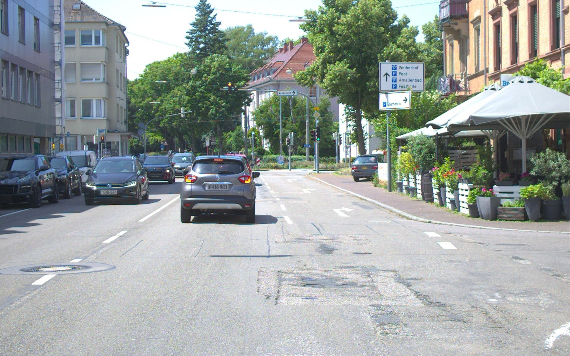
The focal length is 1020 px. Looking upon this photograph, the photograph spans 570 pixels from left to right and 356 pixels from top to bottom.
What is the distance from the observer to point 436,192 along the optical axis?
32.8 m

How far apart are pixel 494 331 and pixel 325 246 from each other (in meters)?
8.51

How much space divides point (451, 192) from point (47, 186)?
1256cm

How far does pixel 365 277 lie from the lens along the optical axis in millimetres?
13337

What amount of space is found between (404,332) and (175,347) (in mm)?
2117

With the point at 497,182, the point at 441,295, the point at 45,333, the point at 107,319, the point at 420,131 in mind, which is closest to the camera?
the point at 45,333

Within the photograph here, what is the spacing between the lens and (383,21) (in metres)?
66.8

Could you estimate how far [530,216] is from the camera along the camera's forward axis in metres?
25.3

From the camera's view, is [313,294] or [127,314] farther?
[313,294]

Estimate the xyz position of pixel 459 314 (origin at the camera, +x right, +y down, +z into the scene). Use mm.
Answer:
(1747, 1386, 10094)

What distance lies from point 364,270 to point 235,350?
620cm

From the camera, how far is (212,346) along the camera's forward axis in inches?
324

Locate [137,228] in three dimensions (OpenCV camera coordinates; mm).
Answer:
(-3074, 1139, 21546)

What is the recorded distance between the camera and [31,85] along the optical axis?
47.5 m

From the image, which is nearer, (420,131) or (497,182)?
(497,182)

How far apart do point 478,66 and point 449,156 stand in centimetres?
1320

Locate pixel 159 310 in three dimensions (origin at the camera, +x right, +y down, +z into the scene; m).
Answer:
(-1.23, 1.35, 10.11)

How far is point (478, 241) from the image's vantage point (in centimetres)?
1902

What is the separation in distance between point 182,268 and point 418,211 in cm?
1530

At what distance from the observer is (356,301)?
36.5 feet

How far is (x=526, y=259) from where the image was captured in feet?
52.3

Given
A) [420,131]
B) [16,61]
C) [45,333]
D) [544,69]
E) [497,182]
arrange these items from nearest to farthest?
[45,333], [497,182], [544,69], [420,131], [16,61]
